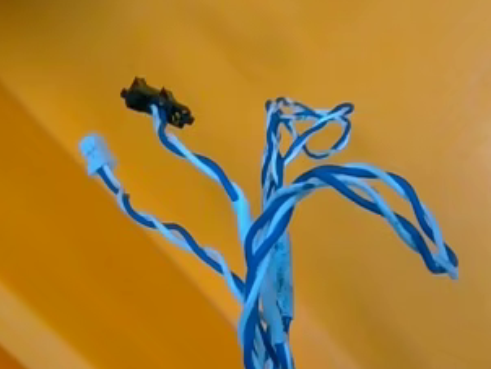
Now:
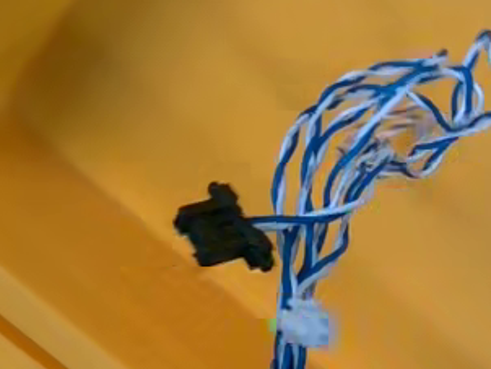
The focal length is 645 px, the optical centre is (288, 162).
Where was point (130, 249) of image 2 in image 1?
[40, 181]
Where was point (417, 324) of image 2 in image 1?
[345, 292]
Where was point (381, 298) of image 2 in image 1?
[312, 262]
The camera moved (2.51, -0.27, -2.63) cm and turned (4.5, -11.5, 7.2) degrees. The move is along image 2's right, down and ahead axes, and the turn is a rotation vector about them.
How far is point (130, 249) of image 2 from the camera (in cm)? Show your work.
Match in image 1: (40, 181)
Lens distortion: small
With the camera's turn undone = (40, 181) rotated by (-4.5, 11.5, -7.2) degrees = (185, 251)
Disparity in x = 185 - 130 = 55 px
Pixels from centre = 185 - 288 = -103 px
Depth = (focal length · move right - pixels from centre · move ahead) / disparity = (645 · 2.51 - (-103) · (-2.63)) / 55 = (1618.95 - 270.89) / 55 = 1348.06 / 55 = 24.5 cm
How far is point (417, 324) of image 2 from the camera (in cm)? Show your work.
Match in image 1: (345, 292)
Lens distortion: small
With the camera's turn undone = (345, 292) rotated by (-4.5, 11.5, -7.2) degrees = (502, 335)
Disparity in x = 502 - 417 = 85 px
Pixels from centre = 502 - 288 = 214 px
Depth = (focal length · move right - pixels from centre · move ahead) / disparity = (645 · 2.51 - 214 · (-2.63)) / 85 = (1618.95 - (-562.82)) / 85 = 2181.77 / 85 = 25.7 cm
